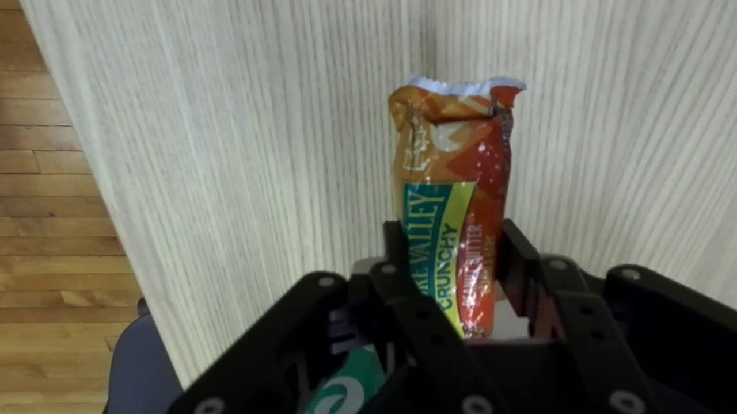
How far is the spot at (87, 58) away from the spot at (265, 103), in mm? It's about 78 millimetres.
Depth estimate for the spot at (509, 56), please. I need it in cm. The camera is 19.1 centimetres from the spot at (509, 56).
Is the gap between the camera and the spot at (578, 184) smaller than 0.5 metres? yes
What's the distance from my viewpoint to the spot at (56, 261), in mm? About 1105 millimetres from the camera.
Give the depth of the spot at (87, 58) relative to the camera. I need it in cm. About 18.5 centimetres.
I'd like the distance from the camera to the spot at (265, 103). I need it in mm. That's 197 millimetres.
